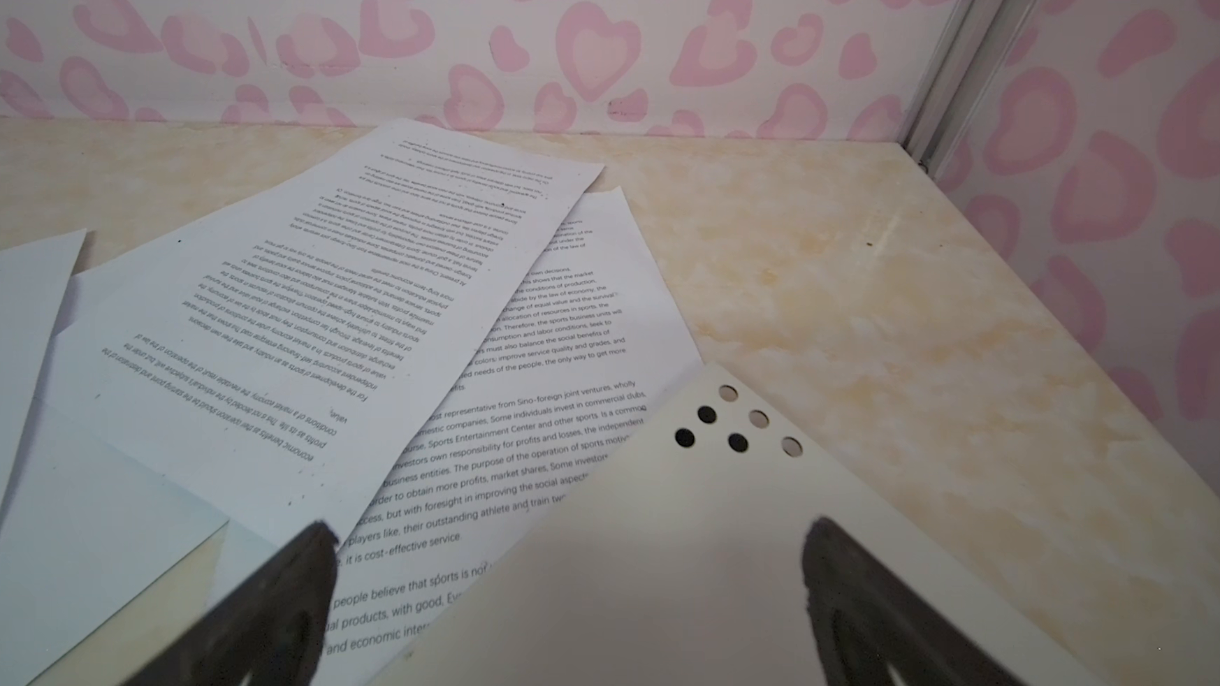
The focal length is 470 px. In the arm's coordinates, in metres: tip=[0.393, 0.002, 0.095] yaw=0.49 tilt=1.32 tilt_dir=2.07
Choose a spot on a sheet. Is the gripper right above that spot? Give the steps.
Sheet: at (587, 352)
Spot straight below the gripper: (567, 661)
Error right in the image ≈ 0.011 m
Error up in the image ≈ 0.121 m
Image right, in the arm's axes = (cos(yaw), sin(yaw)) = (cos(0.49), sin(0.49)) = (0.882, 0.471)
Image up, in the arm's axes = (-sin(yaw), cos(yaw)) = (-0.471, 0.882)
Move = error right × image right + error up × image up = 0.011 × (0.882, 0.471) + 0.121 × (-0.471, 0.882) = (-0.047, 0.112) m
Target = tip + move = (0.393, 0.002) + (-0.047, 0.112) = (0.346, 0.114) m
Distance to move = √((-0.047)² + 0.112²) = 0.121 m
Lined up (within 0.02 m)? 0.121 ≥ 0.02, so no
